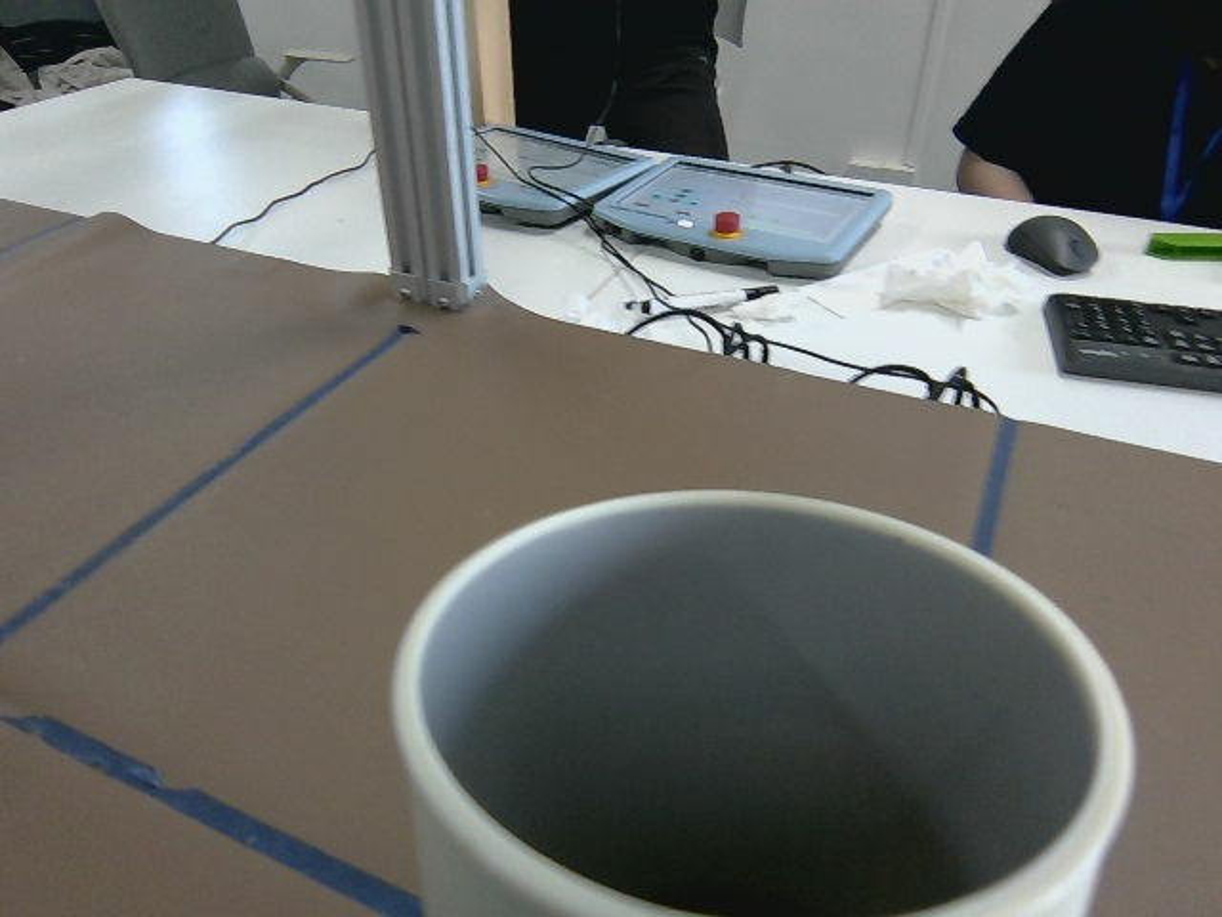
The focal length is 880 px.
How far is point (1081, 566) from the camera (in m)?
0.43
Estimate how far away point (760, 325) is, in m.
0.84
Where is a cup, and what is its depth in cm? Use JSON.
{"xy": [690, 702], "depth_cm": 15.0}
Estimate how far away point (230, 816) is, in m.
0.33
